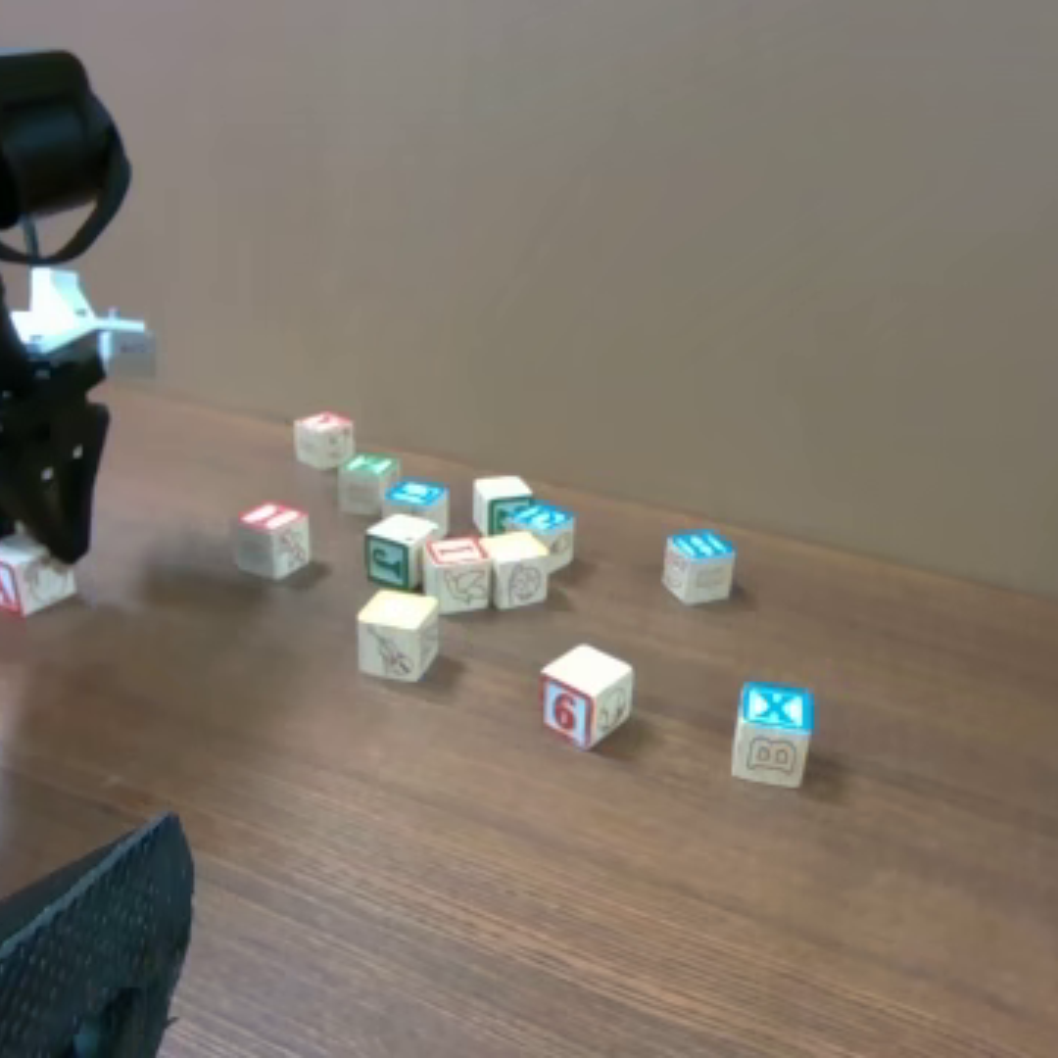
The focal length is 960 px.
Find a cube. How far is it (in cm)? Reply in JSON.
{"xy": [586, 677], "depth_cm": 41.3}
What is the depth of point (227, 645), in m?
0.463
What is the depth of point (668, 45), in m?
0.561
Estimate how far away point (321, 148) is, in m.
0.656
